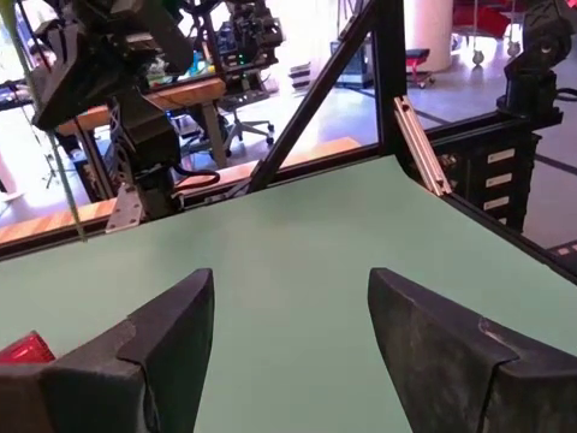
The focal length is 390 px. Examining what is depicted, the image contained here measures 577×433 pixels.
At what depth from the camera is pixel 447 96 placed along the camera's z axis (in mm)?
3473

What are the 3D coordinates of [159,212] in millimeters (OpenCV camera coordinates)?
(-188, -6, 551)

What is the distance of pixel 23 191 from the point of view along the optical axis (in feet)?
10.479

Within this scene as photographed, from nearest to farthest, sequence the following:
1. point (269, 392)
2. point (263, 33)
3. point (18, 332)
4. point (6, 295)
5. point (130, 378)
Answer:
point (130, 378) < point (269, 392) < point (18, 332) < point (6, 295) < point (263, 33)

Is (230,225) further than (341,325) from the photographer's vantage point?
Yes

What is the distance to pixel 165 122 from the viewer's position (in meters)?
0.501

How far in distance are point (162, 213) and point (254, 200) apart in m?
0.134

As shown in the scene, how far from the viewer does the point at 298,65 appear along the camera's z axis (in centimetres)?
393.4

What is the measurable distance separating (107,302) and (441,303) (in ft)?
1.354

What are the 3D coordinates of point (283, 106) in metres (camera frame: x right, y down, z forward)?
(-0.062, -1.055, 3.755)

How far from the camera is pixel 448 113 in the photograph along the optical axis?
10.227 ft

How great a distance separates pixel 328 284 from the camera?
15.41 inches

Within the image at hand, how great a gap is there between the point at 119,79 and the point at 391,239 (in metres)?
0.313

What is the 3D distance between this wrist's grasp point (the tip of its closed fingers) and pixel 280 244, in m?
0.351

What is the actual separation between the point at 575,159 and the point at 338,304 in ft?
8.328

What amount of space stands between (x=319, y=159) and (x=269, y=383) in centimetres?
41.4

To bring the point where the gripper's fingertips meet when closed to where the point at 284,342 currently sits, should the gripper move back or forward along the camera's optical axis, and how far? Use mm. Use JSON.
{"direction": "forward", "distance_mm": 225}

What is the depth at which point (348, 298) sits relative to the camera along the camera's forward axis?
0.369 meters

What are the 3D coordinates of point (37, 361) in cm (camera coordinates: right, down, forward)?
(-20.9, 12.1, 30.4)

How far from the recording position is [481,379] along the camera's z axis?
63 mm

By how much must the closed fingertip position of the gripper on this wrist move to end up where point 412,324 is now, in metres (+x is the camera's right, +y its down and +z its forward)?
(0.025, 0.002, -0.027)

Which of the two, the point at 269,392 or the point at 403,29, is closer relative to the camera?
the point at 269,392

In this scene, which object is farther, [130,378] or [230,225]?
[230,225]

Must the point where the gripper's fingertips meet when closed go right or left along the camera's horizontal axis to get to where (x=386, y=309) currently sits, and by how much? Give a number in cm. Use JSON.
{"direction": "right", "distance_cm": 2.3}

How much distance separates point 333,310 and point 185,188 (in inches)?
13.20

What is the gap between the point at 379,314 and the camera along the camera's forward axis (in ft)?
0.329

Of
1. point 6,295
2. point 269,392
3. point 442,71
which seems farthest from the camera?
point 442,71
